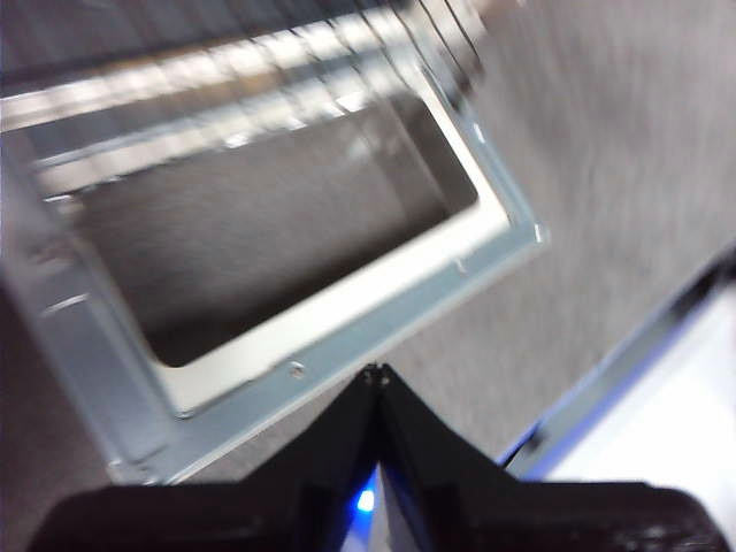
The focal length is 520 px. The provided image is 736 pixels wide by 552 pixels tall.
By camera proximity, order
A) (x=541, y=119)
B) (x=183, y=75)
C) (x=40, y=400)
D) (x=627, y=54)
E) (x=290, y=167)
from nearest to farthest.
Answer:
(x=40, y=400) → (x=183, y=75) → (x=290, y=167) → (x=541, y=119) → (x=627, y=54)

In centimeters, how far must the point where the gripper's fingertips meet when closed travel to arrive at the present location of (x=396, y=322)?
16.1

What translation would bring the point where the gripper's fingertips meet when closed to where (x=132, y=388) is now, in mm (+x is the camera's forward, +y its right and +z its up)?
(98, -104, -18)

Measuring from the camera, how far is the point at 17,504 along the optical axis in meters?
0.220

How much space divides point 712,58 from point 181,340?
0.704 meters

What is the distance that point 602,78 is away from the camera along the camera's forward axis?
0.518 metres

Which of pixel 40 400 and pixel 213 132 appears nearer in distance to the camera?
pixel 40 400

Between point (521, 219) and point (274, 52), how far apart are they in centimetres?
18.6

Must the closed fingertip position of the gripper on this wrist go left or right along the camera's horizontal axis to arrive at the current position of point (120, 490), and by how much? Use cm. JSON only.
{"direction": "left", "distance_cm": 2.9}

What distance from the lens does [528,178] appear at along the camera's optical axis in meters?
0.428

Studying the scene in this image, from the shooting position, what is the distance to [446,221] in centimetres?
37.4

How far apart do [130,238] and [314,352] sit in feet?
0.375

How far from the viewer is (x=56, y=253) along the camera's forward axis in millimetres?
239

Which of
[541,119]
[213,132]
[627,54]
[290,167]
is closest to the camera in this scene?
[213,132]

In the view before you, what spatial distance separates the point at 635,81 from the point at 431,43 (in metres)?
0.282

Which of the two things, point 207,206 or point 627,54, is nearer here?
point 207,206

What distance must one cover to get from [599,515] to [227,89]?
0.940 feet

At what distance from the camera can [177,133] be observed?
10.84 inches

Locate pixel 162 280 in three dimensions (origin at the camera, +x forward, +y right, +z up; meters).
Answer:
(0.274, -0.112, -0.002)

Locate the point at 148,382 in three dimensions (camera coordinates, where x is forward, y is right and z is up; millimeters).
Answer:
(225, -98, -45)

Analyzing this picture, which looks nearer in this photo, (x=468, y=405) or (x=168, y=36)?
(x=168, y=36)

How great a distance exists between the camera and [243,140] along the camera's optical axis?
12.47 inches

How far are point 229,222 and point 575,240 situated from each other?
283 millimetres

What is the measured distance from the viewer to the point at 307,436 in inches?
3.65

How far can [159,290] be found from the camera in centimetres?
27.1

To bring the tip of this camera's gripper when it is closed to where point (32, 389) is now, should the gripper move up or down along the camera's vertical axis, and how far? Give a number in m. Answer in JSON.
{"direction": "down", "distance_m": 0.021}

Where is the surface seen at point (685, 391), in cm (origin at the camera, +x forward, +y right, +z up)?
(44.3, 26.1, -9.7)
